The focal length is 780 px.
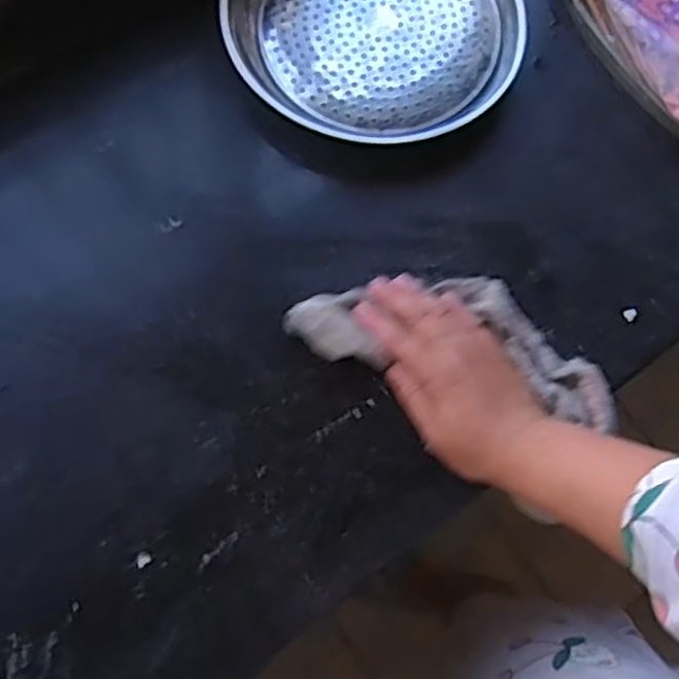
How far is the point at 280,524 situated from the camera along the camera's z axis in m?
0.522

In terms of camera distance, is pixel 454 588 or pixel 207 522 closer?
pixel 207 522

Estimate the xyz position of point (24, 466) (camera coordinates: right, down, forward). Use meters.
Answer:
(-0.204, 0.081, 0.527)

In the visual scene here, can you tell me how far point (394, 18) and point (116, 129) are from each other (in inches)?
9.09

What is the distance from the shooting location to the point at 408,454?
21.18 inches

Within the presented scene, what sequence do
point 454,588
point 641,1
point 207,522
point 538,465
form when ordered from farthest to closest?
point 454,588
point 641,1
point 207,522
point 538,465

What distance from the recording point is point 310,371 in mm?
547

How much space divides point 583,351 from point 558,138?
167mm

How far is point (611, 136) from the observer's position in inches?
23.06

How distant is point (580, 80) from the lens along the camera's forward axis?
23.75 inches

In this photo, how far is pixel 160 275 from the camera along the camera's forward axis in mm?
553

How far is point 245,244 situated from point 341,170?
93 mm

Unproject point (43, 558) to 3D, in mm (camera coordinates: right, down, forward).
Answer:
(-186, 137, 516)

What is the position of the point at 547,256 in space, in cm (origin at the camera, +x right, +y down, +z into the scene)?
(15.4, -6.2, 57.1)

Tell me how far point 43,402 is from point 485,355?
0.969ft

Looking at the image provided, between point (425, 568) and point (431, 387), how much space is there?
2.601ft

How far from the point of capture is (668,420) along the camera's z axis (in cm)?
131.4

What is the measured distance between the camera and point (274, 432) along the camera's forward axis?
537mm

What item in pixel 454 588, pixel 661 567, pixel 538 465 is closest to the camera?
pixel 661 567

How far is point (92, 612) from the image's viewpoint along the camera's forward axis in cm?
50.8

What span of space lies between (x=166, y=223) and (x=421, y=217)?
186mm

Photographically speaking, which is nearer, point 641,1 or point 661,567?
point 661,567

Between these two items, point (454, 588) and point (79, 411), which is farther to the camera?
point (454, 588)
